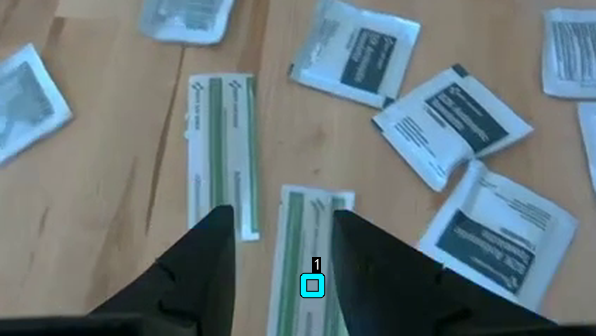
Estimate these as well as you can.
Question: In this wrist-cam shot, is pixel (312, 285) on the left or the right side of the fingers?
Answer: Right

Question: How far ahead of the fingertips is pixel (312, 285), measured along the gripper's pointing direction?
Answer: About 2.9 inches

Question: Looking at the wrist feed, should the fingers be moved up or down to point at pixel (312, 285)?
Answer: Down

